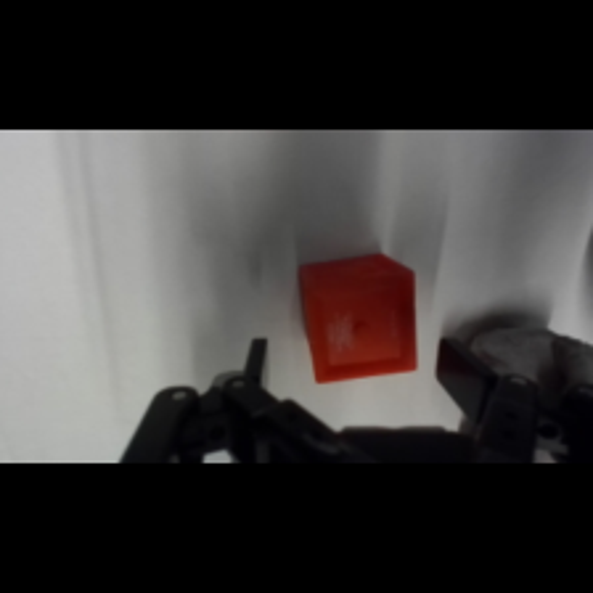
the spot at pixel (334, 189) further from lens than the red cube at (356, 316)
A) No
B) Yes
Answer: B
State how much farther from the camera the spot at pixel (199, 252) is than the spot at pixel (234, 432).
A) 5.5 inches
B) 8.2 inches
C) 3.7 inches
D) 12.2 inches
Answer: C
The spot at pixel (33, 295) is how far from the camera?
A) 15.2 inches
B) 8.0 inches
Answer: B
